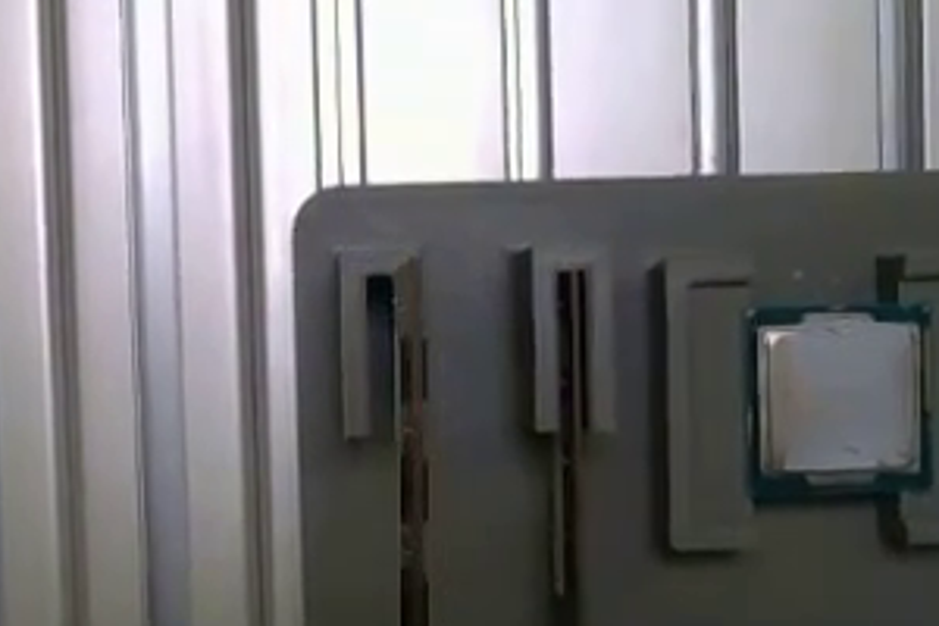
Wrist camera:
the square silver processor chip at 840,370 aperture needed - 32 millimeters
